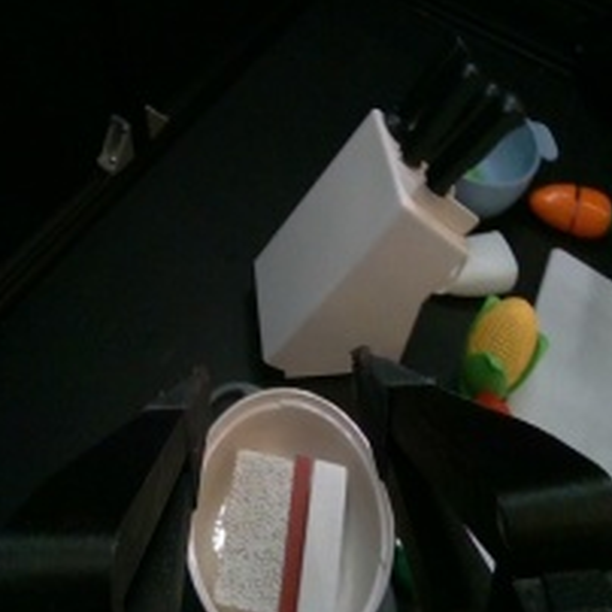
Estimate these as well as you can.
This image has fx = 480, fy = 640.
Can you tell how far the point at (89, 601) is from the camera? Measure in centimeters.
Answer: 6.7 cm
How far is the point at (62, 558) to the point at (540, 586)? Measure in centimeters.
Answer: 7.2 cm
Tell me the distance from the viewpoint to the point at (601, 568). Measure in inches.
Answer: 3.0 in
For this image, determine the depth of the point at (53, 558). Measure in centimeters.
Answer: 6.7 cm
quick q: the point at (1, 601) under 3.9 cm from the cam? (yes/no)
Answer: No
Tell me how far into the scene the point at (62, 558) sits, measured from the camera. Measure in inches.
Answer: 2.7 in
